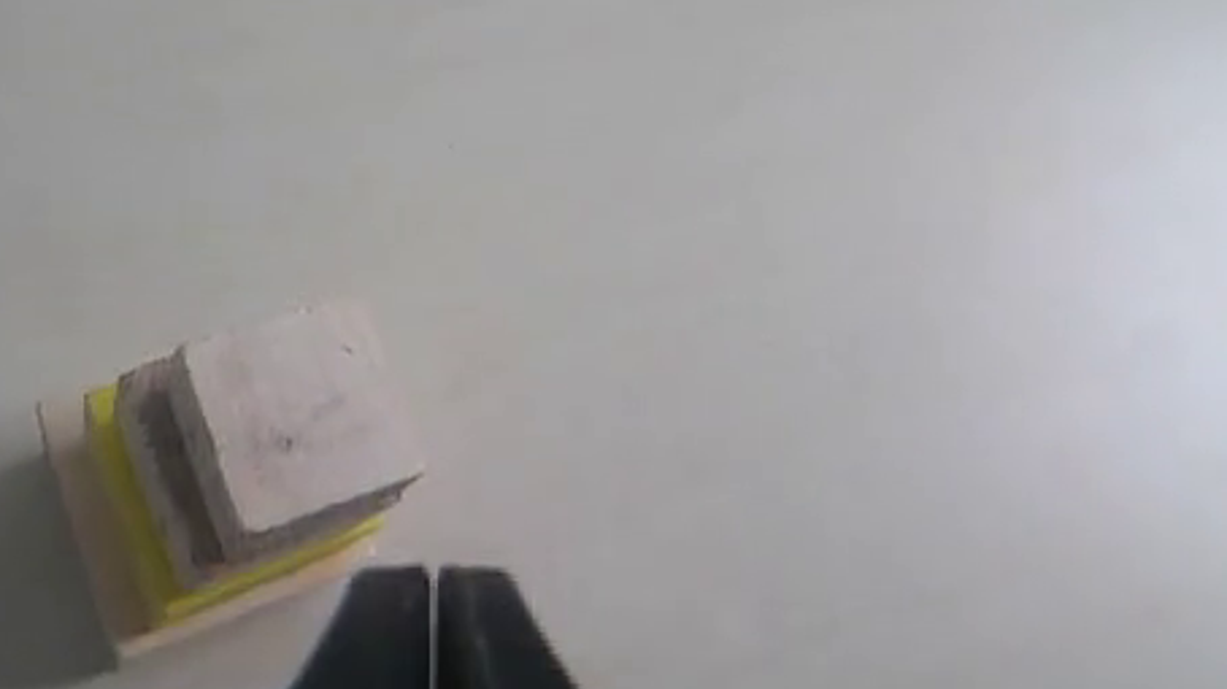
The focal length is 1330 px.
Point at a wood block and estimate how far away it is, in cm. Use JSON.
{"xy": [290, 414], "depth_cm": 26.1}
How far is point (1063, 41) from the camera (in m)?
0.620
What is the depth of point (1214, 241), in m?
0.608
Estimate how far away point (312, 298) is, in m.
0.503
